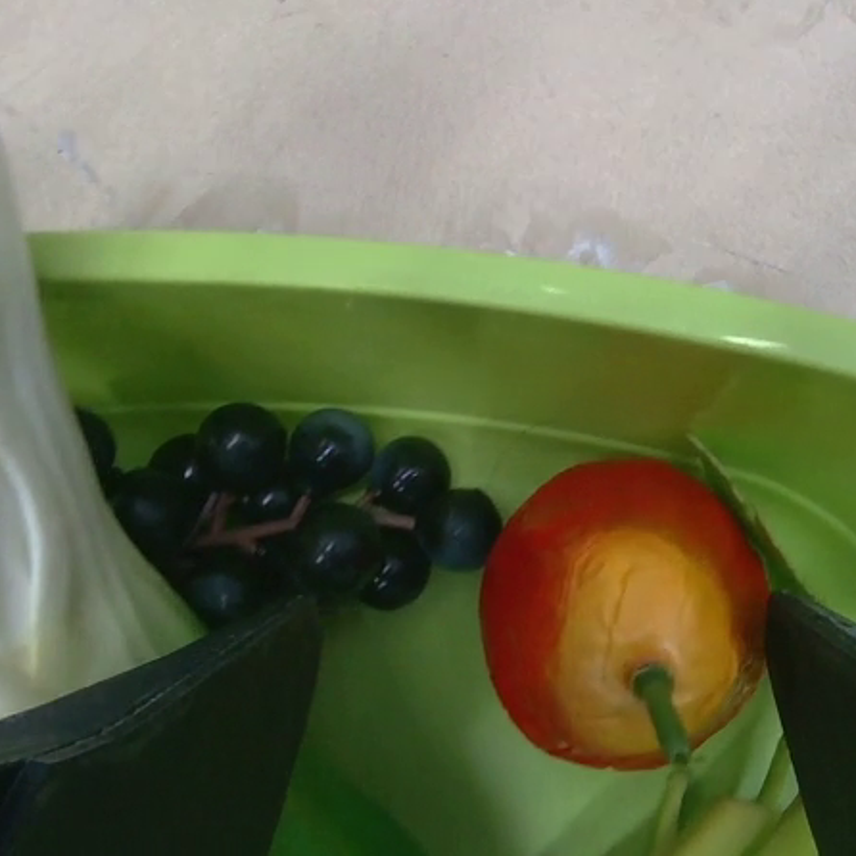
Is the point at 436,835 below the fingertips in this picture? Yes.
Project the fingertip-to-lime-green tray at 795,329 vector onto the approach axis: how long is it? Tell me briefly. 11 millimeters ahead.
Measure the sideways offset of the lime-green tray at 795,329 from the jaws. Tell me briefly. Approximately 38 millimeters to the right.
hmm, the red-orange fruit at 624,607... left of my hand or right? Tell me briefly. The answer is right.
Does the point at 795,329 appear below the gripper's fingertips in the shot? No.
